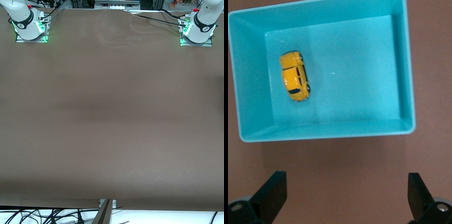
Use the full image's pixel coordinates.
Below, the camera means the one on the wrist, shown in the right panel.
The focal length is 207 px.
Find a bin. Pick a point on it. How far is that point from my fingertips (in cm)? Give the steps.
Where the fingertips would meet: pixel (348, 176), depth ~ 16.4 cm
Bin: pixel (409, 75), depth ~ 34.4 cm
Ahead = object depth - fingertip depth = 34.4 - 16.4 = 18.0 cm
Right of the fingertips ~ 9.1 cm
Down from the fingertips ~ -10.1 cm
Total distance = sqrt(ahead**2 + right**2 + down**2) = sqrt(18.0**2 + 9.1**2 + (-10.1)**2) = 22.6 cm
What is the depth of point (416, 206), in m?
0.12
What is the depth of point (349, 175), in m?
0.46
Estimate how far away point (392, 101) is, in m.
0.44
